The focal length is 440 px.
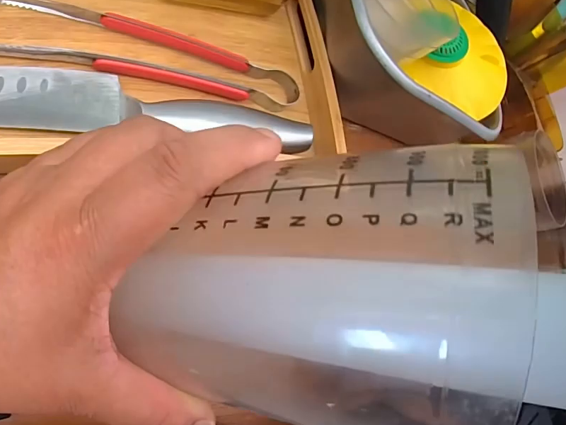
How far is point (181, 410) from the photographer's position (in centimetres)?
13.1

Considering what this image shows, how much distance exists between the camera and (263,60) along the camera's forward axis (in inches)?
12.81

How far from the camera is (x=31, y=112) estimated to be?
8.63 inches

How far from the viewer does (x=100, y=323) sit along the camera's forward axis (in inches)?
4.85

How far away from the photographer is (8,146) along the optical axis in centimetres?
19.0

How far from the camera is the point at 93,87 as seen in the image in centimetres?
24.3

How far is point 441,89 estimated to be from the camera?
1.236 ft
